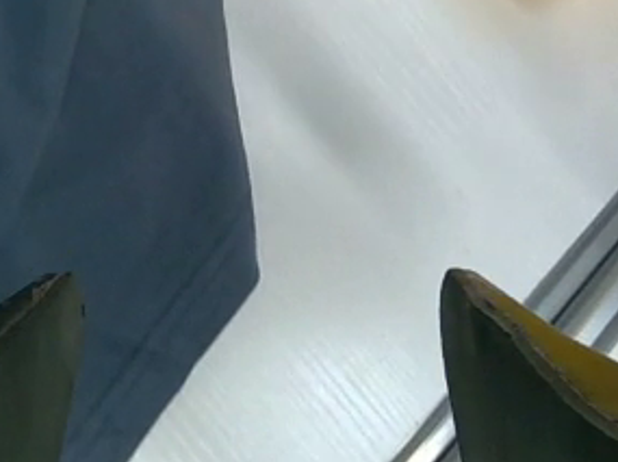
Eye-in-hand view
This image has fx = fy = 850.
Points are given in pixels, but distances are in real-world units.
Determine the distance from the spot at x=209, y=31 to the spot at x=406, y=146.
12.1 cm
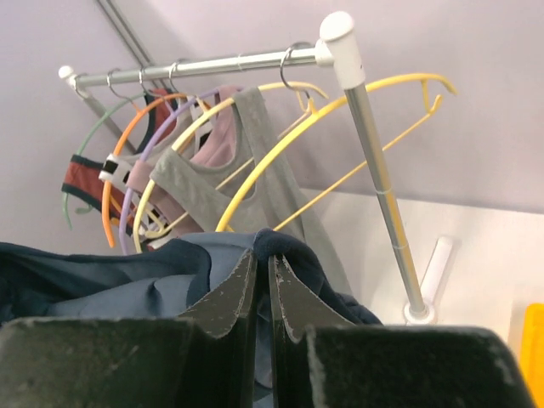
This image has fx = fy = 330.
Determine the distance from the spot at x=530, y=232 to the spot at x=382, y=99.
41.3 cm
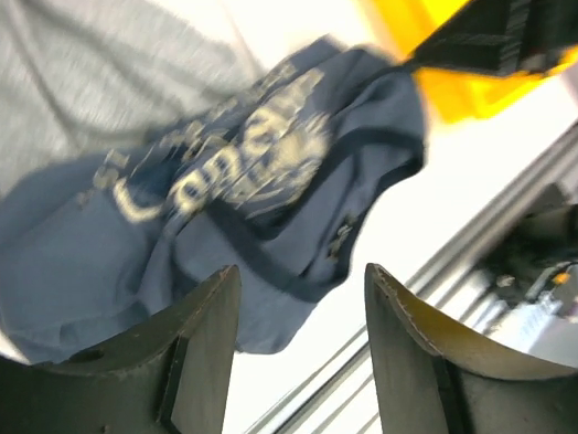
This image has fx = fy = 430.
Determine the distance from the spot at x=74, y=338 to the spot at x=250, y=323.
11.7 cm
